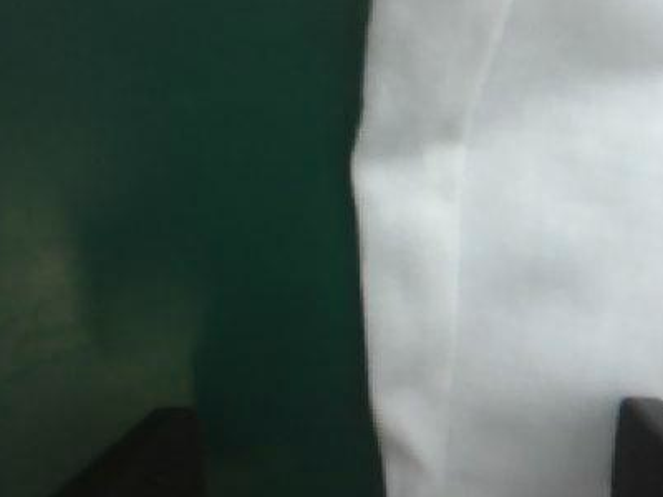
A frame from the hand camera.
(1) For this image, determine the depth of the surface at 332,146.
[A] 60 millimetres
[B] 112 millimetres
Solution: [B] 112 millimetres
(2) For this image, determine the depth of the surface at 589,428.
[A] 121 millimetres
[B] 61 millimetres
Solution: [A] 121 millimetres
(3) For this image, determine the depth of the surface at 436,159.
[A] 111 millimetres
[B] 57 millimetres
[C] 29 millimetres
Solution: [A] 111 millimetres
